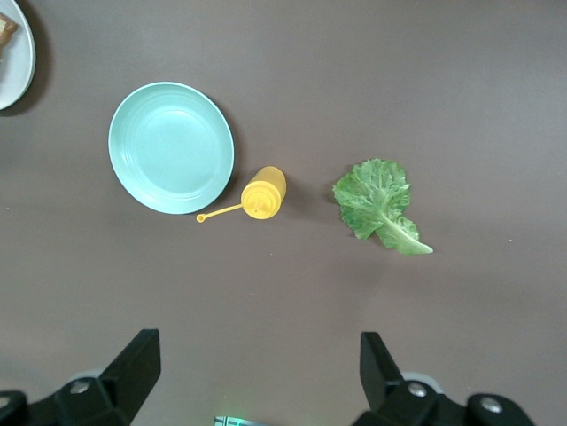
Operator: If the aim is to nudge the yellow squeeze bottle at [263, 193] so it ends up nearer the crinkled green lettuce leaf, should the gripper contact the yellow squeeze bottle at [263, 193] on its right or left side from the camera's perspective?
Robot: left
Operator: If the crinkled green lettuce leaf slid straight away from the gripper, which way would it move across this image, left or right?
Robot: right
Operator: Cropping away the half of the image with the mint green plate at [171, 147], which half would be kept, left or right?
Robot: right
